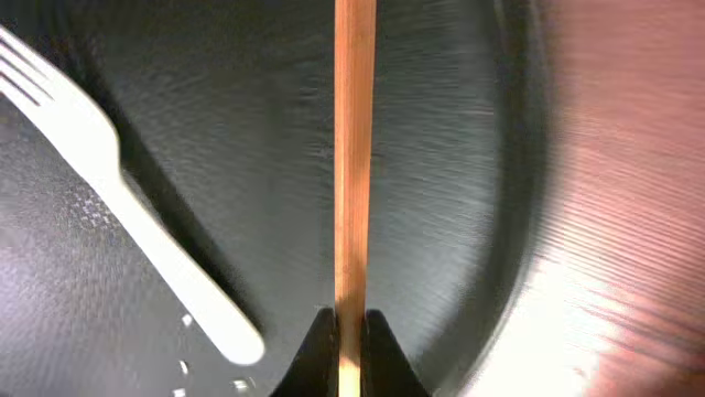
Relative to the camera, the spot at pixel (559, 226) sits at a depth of 14.7 cm.
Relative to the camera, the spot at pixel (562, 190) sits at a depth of 14.1 cm.
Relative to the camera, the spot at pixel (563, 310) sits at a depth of 16.3 cm.
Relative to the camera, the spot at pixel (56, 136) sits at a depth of 13.9 cm.
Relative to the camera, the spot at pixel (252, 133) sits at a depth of 13.9 cm.
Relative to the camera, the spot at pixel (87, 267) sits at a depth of 17.0 cm.
